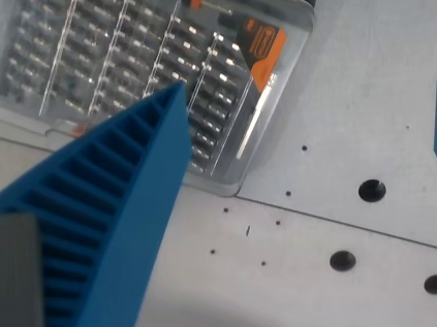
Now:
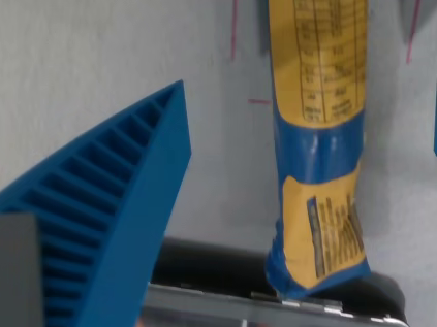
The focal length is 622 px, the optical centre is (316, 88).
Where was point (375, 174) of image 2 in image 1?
out of view
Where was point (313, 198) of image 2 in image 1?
out of view
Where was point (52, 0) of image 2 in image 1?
out of view
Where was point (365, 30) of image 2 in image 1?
out of view
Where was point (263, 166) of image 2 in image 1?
out of view
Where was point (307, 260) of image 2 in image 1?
out of view
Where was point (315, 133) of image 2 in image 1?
out of view
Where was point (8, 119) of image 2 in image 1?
out of view
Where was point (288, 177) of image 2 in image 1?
out of view
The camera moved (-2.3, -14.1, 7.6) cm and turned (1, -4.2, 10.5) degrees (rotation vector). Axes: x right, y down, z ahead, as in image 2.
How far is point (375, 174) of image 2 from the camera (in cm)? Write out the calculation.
In image 1: out of view, so can't triangulate
Estimated depth ~ 25.5 cm
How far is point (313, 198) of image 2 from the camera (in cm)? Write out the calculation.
In image 1: out of view, so can't triangulate
Estimated depth ~ 21.8 cm
